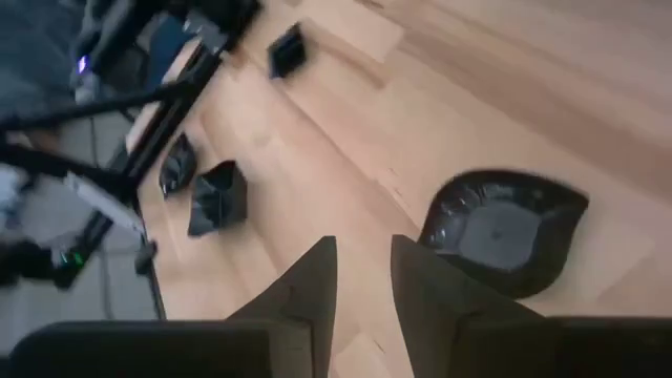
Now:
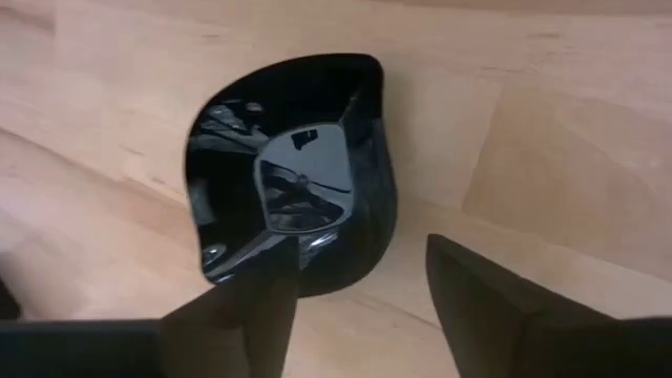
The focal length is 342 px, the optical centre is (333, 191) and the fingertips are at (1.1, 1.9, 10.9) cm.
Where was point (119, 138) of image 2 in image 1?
[385, 159]
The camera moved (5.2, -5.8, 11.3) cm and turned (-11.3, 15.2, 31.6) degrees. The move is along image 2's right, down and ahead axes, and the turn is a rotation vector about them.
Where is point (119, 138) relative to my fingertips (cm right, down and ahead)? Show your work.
Same point in image 1: (385, 159)
Lens distortion: small
With the camera's turn undone = (385, 159) rotated by (11.3, -15.2, -31.6) degrees = (254, 93)
Shift in x = 254 - 119 = 135 px
Pixels from centre = 254 - 333 = -79 px
Depth = (focal length * move right - pixels from centre * move ahead) / shift = (342 * 5.2 - (-79) * 11.3) / 135 = (1778.4 - (-892.7)) / 135 = 2671.1 / 135 = 19.8 cm
Right of the camera = (x - centre x) * depth / focal length = (119 - 333) * 19.8 / 342 = -12.4 cm
Down from the camera = (y - centre y) * depth / focal length = (138 - 191) * 19.8 / 342 = -3.1 cm
From the fingertips = (right, down, depth) - fingertips = (-12.4, -3.1, 19.8) - (1.1, 1.9, 10.9) = (-13.5, -5.0, 8.9) cm
Between the fingers? no
